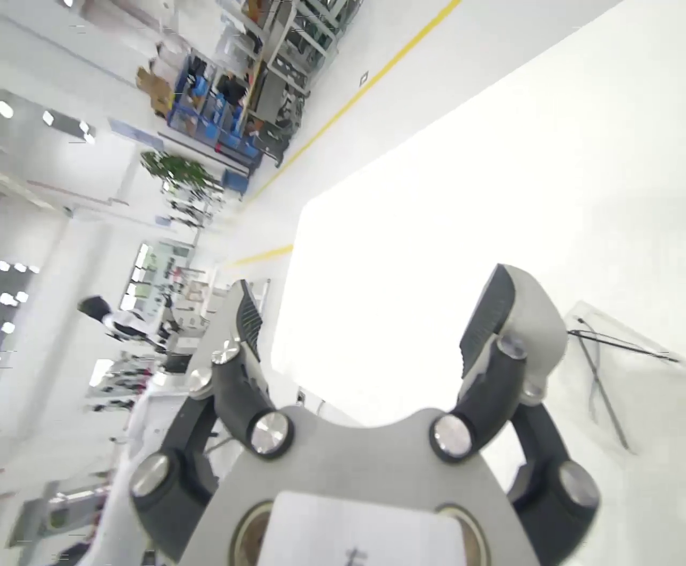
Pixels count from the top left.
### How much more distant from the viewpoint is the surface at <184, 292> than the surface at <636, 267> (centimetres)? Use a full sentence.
Compared with the surface at <636, 267>, the surface at <184, 292> is farther from the lens by 237.4 centimetres.

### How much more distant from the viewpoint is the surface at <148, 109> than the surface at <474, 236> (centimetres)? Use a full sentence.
Compared with the surface at <474, 236>, the surface at <148, 109> is farther from the lens by 350.4 centimetres.

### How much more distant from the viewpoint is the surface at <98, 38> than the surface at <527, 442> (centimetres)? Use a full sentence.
Compared with the surface at <527, 442>, the surface at <98, 38> is farther from the lens by 327.1 centimetres.

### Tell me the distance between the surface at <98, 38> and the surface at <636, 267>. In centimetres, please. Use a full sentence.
The 3D distance between the surface at <98, 38> and the surface at <636, 267> comes to 601.5 centimetres.

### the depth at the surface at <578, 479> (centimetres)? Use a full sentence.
The camera sees the surface at <578, 479> at a depth of 6.0 centimetres.

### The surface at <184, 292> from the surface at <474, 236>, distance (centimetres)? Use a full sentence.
Measured point to point, the surface at <184, 292> and the surface at <474, 236> are 311.2 centimetres apart.

